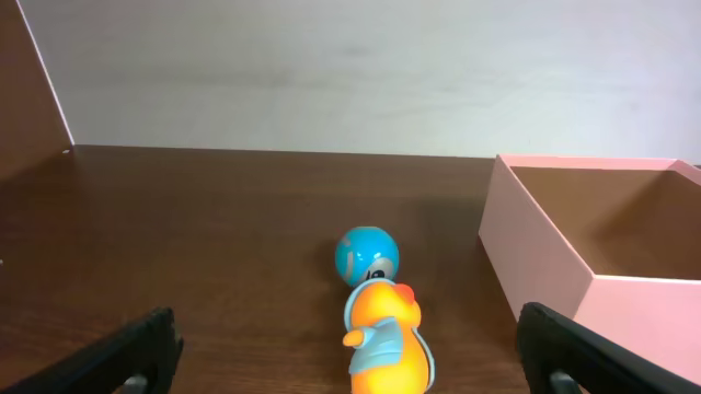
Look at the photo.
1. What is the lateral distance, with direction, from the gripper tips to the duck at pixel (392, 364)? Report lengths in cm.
right 2.6cm
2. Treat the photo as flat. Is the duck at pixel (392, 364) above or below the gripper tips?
below
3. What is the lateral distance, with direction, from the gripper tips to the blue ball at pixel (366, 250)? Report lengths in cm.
right 1.3cm
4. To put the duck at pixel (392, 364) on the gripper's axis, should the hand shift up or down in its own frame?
down
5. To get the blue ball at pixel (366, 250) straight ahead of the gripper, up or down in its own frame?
down
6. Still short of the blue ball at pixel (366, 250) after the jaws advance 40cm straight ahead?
no
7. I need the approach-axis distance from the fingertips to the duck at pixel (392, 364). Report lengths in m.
0.082m
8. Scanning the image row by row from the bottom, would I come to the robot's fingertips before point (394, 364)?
no
